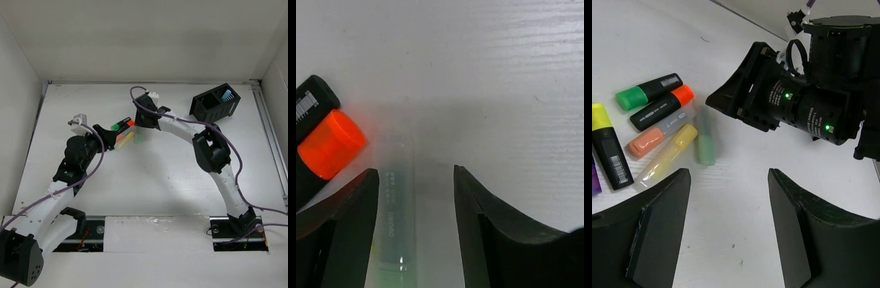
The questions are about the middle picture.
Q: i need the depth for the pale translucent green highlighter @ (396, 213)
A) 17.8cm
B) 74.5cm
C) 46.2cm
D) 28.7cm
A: A
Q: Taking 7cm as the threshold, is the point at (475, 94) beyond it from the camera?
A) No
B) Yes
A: B
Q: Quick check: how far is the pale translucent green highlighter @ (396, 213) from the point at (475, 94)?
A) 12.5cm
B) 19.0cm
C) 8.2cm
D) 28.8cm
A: C
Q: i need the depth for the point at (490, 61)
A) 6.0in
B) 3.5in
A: A
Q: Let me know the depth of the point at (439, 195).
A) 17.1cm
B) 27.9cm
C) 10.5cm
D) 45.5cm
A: A
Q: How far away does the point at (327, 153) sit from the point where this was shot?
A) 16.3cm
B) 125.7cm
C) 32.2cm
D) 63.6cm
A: A
